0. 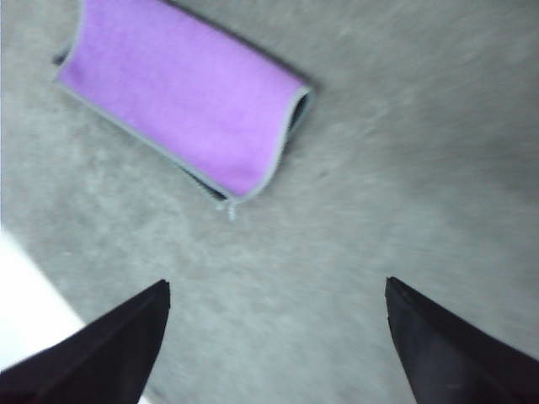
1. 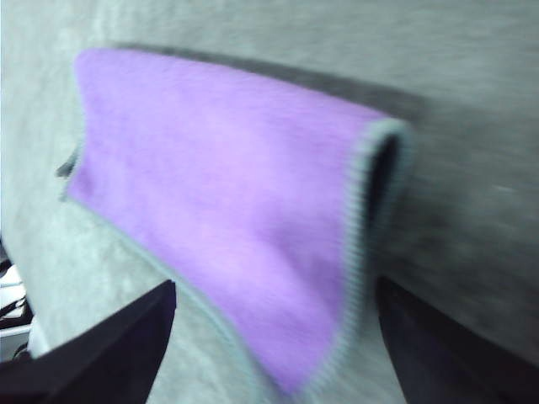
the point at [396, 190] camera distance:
12 cm
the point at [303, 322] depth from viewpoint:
13 cm
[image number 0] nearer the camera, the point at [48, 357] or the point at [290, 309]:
the point at [48, 357]
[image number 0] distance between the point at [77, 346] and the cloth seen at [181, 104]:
26 cm
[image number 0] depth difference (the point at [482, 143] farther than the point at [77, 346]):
15 cm
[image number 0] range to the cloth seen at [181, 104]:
32 cm
